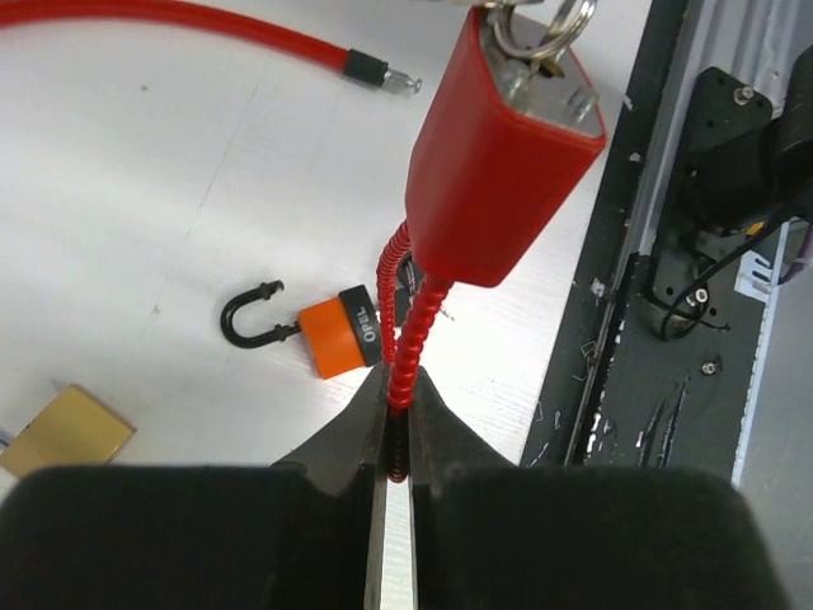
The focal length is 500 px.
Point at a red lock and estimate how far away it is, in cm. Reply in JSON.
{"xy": [512, 134], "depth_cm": 5.9}
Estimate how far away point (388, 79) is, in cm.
31.1
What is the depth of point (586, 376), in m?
0.355
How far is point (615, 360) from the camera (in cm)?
34.2
